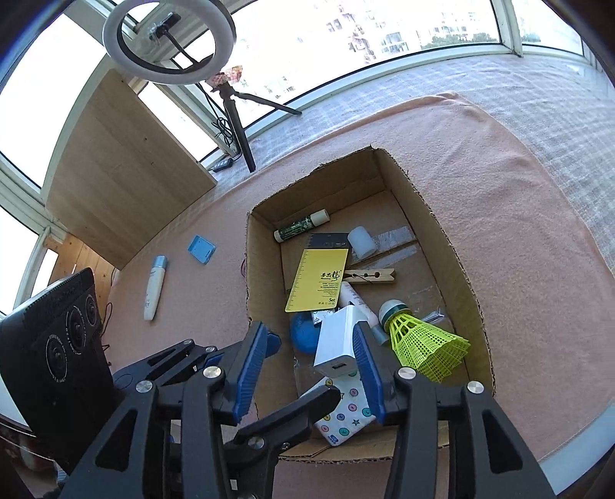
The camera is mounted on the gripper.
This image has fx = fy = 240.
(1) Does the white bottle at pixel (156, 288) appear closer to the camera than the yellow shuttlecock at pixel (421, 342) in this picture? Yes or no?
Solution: no
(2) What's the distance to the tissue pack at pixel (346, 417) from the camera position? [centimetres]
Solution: about 15.2 centimetres
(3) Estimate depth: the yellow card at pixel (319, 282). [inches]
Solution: about 8.9 inches
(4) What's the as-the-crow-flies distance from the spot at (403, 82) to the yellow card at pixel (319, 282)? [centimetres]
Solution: about 46.8 centimetres
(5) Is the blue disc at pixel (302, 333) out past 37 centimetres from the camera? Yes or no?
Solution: no
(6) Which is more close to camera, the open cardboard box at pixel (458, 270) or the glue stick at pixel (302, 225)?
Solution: the open cardboard box
